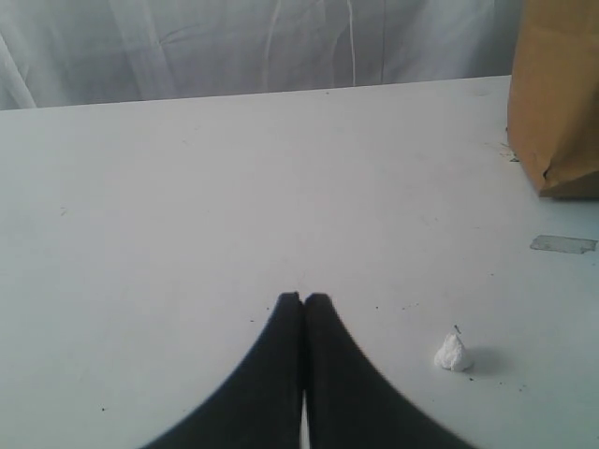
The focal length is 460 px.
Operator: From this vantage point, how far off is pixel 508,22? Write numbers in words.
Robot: Seventy-five centimetres.
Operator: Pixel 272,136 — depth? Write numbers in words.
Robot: Fifty-nine centimetres.
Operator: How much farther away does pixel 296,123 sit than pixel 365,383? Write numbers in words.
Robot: Fifty-five centimetres.
